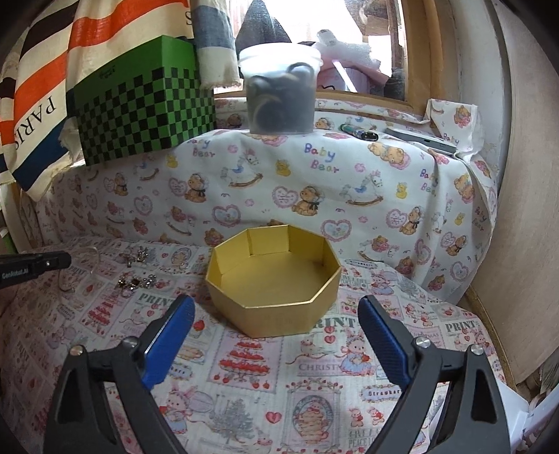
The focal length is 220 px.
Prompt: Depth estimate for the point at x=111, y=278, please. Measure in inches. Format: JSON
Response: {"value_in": 8.6}

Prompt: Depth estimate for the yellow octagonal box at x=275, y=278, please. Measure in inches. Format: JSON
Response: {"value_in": 9.1}

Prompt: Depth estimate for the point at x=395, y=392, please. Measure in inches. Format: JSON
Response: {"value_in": 4.5}

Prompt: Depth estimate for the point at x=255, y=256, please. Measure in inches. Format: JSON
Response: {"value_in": 10.4}

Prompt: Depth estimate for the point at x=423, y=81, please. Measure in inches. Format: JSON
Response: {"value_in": 10.1}

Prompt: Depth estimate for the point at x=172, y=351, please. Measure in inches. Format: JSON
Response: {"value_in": 3.0}

